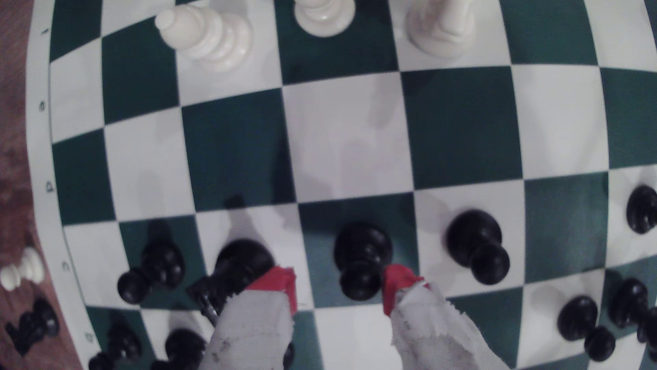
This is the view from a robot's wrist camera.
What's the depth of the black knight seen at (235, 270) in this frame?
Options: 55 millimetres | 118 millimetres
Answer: 118 millimetres
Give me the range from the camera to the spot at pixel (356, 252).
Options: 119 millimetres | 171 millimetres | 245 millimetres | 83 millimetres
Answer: 119 millimetres
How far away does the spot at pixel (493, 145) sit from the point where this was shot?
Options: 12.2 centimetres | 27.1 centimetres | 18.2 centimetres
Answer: 12.2 centimetres
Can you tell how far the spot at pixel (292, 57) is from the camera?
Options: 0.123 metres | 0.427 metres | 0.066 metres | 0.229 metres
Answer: 0.123 metres
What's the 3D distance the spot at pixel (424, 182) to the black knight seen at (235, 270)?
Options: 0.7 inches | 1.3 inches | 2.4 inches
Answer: 2.4 inches
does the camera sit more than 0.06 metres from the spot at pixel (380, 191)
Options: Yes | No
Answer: Yes
